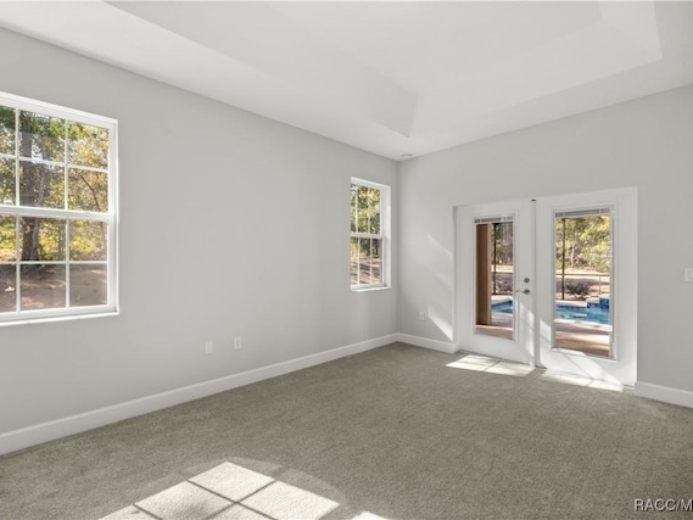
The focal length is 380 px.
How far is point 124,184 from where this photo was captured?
3046mm

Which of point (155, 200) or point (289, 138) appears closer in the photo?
point (155, 200)

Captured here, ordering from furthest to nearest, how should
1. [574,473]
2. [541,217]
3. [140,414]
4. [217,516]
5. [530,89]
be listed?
[541,217] > [530,89] > [140,414] > [574,473] > [217,516]

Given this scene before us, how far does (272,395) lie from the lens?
11.8ft

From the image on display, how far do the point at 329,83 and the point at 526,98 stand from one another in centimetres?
191

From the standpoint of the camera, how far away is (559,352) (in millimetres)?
4415

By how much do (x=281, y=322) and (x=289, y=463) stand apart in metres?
1.99

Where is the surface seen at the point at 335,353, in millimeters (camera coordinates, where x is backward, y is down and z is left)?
(-4885, 1203, 148)

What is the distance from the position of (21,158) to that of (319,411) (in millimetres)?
2943

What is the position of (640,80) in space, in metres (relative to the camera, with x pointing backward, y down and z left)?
(-3.43, -1.57, -2.57)

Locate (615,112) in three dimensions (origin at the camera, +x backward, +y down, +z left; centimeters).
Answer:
(-392, -148, -270)

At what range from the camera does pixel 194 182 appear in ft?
11.4

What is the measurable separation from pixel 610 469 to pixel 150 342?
3447 millimetres

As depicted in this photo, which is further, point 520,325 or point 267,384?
point 520,325

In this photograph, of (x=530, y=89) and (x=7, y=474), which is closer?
(x=7, y=474)

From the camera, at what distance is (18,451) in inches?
98.2

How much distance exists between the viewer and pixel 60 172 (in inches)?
110

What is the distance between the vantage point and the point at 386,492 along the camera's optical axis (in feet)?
7.00

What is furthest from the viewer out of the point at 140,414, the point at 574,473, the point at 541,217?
the point at 541,217

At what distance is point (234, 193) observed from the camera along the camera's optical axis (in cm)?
380

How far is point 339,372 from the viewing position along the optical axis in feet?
14.3

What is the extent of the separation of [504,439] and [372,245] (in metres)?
3.27

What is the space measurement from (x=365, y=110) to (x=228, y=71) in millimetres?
1468
